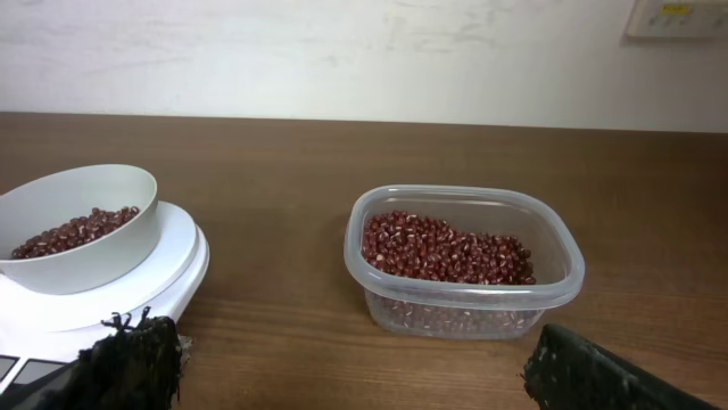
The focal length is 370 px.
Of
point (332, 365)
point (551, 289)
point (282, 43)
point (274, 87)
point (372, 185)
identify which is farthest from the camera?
point (274, 87)

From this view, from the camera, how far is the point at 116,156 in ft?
1.687

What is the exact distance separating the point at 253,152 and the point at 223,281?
247mm

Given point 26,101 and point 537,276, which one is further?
point 26,101

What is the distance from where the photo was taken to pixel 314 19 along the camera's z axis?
0.535 m

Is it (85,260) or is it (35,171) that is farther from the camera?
(35,171)

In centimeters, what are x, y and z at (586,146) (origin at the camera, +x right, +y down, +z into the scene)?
(33.9, -8.7, 55.1)

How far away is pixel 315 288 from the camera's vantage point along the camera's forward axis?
321 millimetres

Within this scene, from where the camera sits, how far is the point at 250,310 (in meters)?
0.301

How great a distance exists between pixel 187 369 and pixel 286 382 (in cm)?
7.2

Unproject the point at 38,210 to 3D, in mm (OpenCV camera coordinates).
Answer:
(-264, 5, 299)

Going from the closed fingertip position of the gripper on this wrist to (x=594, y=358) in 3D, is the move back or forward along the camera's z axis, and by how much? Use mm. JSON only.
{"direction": "back", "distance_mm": 23}

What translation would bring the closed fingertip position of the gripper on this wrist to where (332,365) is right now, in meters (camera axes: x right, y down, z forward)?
(-0.020, 0.080, 0.169)

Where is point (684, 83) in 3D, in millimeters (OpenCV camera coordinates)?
(491, -183, 555)

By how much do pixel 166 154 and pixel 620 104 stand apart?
69.3cm

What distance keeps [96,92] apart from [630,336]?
789 millimetres

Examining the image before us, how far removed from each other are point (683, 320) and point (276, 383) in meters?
0.323

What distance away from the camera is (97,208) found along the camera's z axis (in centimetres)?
32.6

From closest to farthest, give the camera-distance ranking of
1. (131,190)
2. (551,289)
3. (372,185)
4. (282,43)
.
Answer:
(551,289) < (131,190) < (372,185) < (282,43)

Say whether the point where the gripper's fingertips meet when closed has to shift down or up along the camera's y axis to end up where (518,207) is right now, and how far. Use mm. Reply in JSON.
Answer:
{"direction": "up", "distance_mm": 32}

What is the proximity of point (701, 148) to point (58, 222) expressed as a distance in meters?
0.809

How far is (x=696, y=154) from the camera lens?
53.4 cm

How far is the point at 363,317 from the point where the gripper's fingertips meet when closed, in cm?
21.0

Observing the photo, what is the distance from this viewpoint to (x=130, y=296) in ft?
0.872

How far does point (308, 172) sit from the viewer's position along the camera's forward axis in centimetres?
48.0

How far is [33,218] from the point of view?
0.296m

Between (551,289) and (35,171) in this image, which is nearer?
(551,289)
